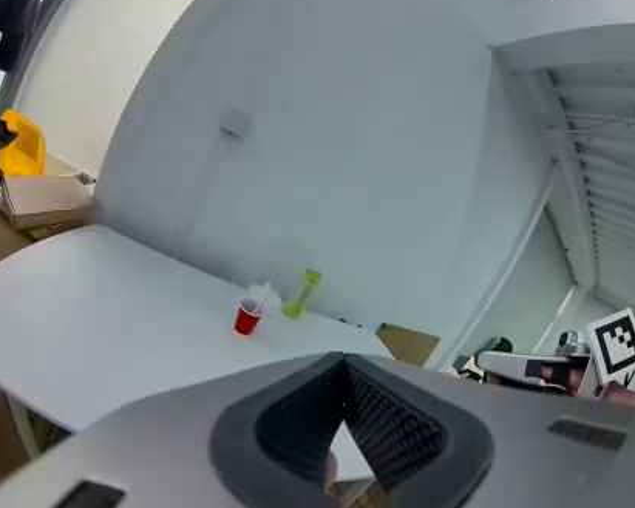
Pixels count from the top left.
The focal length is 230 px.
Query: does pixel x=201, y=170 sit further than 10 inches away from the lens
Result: Yes.
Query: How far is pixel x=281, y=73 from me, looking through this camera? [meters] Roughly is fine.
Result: 0.68 meters.
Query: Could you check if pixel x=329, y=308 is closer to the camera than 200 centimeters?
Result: Yes.
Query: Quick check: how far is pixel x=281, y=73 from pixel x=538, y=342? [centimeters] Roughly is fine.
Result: 660 centimeters.
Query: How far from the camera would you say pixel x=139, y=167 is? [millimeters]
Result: 656 millimeters.
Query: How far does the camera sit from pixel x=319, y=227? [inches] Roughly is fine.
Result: 37 inches.
